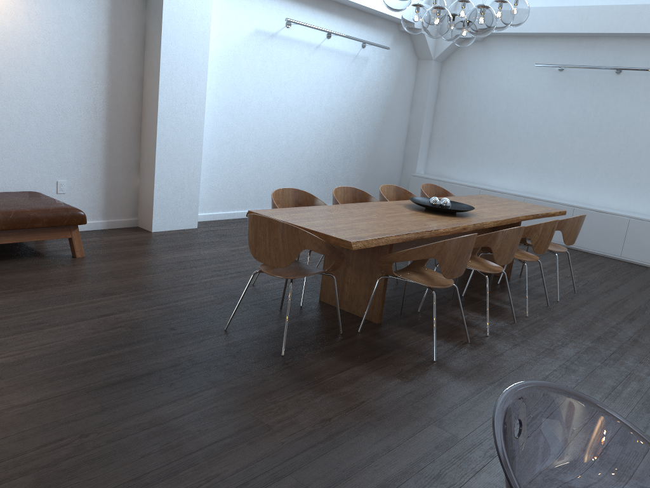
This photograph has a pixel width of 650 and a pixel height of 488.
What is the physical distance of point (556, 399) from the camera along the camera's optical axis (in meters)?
1.20

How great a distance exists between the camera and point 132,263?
500 centimetres

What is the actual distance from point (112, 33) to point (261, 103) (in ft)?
7.02

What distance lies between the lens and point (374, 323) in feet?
13.9

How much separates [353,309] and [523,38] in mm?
6398

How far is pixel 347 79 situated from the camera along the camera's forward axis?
27.6 feet

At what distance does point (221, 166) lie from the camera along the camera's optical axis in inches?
278

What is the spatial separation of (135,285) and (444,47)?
6979mm

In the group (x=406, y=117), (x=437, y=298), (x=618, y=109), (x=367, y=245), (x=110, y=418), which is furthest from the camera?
(x=406, y=117)

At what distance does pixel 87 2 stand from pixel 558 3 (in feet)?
21.6

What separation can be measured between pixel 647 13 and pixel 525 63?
1.78 m

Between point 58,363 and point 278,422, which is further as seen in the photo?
point 58,363

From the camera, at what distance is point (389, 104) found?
368 inches

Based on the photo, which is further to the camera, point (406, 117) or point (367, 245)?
point (406, 117)

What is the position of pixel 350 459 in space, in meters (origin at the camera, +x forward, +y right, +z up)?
(2.54, 0.12, -0.97)

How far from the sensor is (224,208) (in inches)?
285

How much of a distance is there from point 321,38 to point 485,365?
5.59 metres

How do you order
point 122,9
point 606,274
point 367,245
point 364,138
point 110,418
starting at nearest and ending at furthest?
point 110,418 → point 367,245 → point 122,9 → point 606,274 → point 364,138

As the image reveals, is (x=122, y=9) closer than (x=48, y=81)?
No

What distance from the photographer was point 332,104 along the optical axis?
8318mm

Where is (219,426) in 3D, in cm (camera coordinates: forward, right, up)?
(268, -50, -86)

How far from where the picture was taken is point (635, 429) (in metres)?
1.21

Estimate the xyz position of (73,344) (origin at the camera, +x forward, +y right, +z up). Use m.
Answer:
(3.33, -1.48, -0.59)
